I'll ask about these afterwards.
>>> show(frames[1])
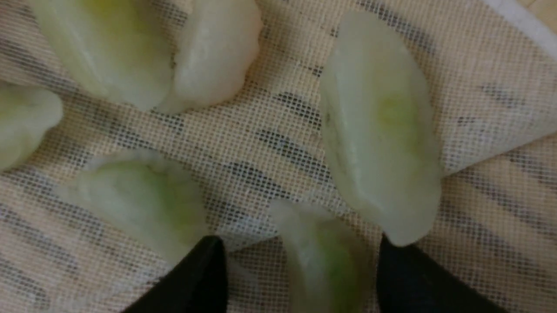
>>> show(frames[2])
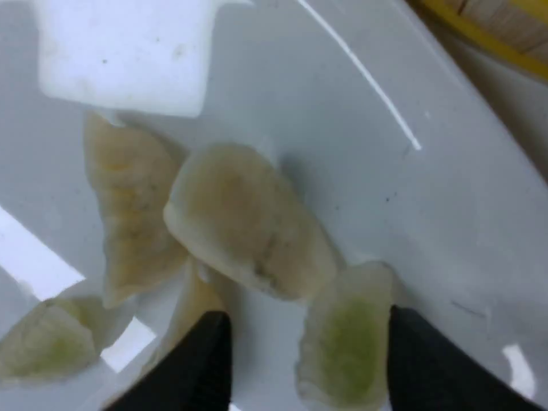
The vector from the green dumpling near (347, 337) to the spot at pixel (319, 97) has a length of 0.069 m.
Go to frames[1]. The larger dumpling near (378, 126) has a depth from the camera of 0.095 m.
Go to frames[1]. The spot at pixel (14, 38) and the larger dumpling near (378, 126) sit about 0.106 m from each other.
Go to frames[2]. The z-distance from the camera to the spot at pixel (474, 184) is 0.140 m.
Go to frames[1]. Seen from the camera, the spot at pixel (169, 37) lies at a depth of 0.113 m.
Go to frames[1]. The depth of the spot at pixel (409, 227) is 0.094 m.
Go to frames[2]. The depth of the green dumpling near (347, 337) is 0.149 m.
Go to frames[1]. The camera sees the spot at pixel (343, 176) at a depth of 0.099 m.
